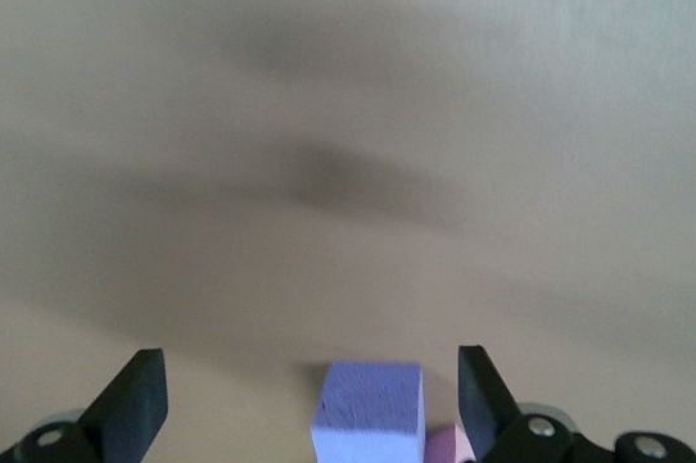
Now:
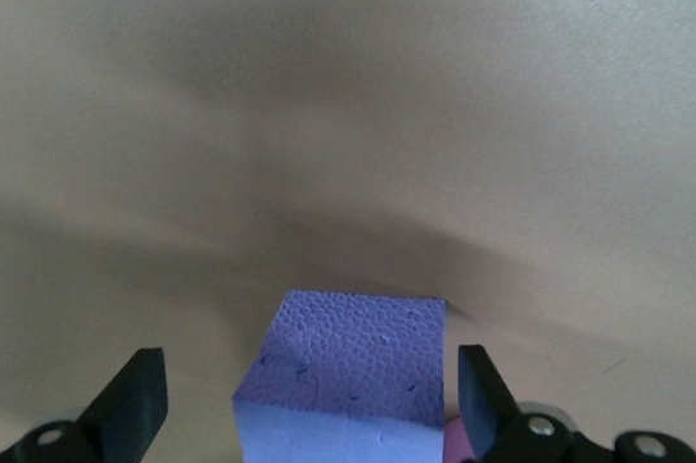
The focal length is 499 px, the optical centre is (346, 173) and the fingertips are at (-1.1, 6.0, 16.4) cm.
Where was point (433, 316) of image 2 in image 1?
[415, 376]
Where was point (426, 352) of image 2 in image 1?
[411, 396]
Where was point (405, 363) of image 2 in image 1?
[400, 402]
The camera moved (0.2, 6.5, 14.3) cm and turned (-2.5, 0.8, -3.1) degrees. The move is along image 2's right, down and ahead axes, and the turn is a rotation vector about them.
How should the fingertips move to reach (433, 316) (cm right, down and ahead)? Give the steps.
Same point in image 1: (415, 376)
Lens distortion: small
Corrected for the turn = (415, 376) rotated by (2.5, -0.8, 3.1) degrees = (397, 354)
Shift in y = 354 - 316 = 38 px
Pixels from centre = 354 - 173 = 181 px
Depth = (focal length * move down - pixels from centre * move ahead) / shift = (499 * 6.5 - 181 * 14.3) / 38 = (3243.5 - 2588.3) / 38 = 655.2 / 38 = 17.2 cm
Right of the camera = (x - centre x) * depth / focal length = (433 - 346) * 17.2 / 499 = 3.0 cm
Down from the camera = (y - centre y) * depth / focal length = (316 - 173) * 17.2 / 499 = 4.9 cm
Offset = (right, down, depth) - fingertips = (3.0, 4.9, 17.2) - (-1.1, 6.0, 16.4) = (4.1, -1.1, 0.8) cm
Between the fingers? maybe
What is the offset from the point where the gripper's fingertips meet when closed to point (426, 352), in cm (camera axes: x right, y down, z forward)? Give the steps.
Same point in image 1: (411, 396)
Lens distortion: small
Corrected for the turn = (411, 396) rotated by (2.5, -0.8, 3.1) degrees = (391, 373)
Shift in x = 391 - 426 = -35 px
Pixels from centre = 391 - 346 = 45 px
Depth = (focal length * move right - pixels from centre * move ahead) / shift = (499 * 0.2 - 45 * 14.3) / (-35) = (99.8 - 643.5) / (-35) = -543.7 / (-35) = 15.5 cm
Right of the camera = (x - centre x) * depth / focal length = (426 - 346) * 15.5 / 499 = 2.5 cm
Down from the camera = (y - centre y) * depth / focal length = (352 - 173) * 15.5 / 499 = 5.6 cm
Offset = (right, down, depth) - fingertips = (2.5, 5.6, 15.5) - (-1.1, 6.0, 16.4) = (3.6, -0.4, -0.9) cm
Between the fingers? maybe
